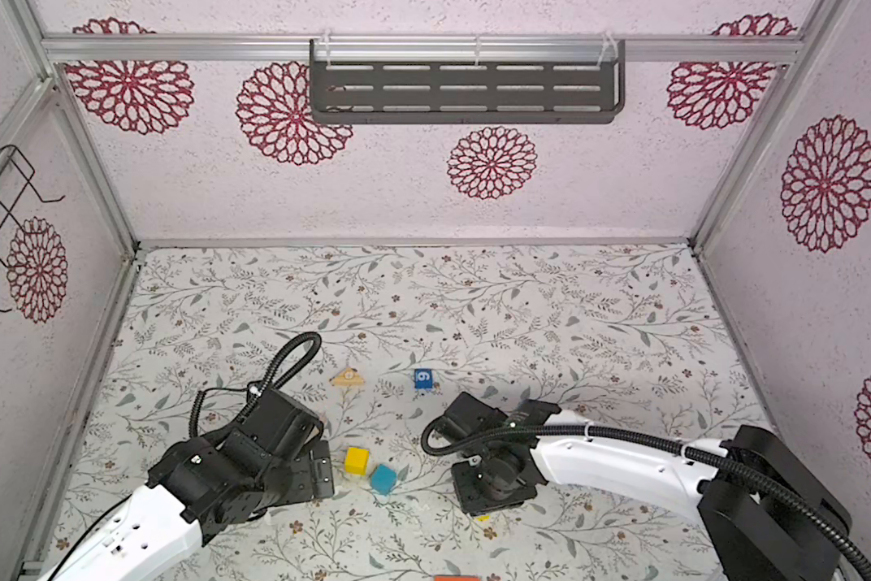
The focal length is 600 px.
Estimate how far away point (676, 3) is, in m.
0.917
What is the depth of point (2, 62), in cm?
89.8
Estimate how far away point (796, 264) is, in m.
1.010
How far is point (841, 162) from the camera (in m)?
0.911
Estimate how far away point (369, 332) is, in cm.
109.2
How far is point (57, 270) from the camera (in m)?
1.038
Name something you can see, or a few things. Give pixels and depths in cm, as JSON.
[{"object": "teal wood cube", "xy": [383, 479], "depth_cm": 92.4}, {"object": "yellow wood cube", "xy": [357, 460], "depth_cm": 91.3}]
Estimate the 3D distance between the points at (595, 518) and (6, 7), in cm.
113.2
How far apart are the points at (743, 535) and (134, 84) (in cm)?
103.6
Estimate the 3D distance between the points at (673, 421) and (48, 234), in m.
1.075
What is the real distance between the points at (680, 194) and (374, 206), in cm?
60.8
